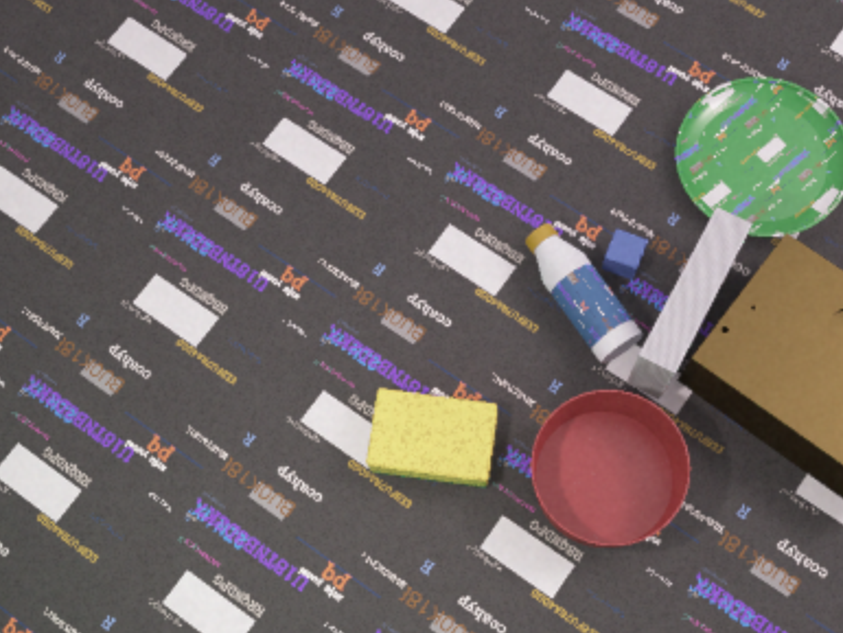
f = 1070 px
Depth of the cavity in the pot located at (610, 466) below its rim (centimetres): 5.4
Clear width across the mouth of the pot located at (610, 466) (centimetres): 13.3
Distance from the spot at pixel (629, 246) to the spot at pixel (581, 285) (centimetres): 6.6
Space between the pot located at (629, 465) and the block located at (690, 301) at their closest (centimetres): 2.4
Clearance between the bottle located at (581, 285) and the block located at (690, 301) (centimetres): 0.6
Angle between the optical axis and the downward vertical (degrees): 19
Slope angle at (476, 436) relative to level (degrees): 0
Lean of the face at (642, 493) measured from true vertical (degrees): 90
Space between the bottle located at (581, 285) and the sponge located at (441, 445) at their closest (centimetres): 10.4
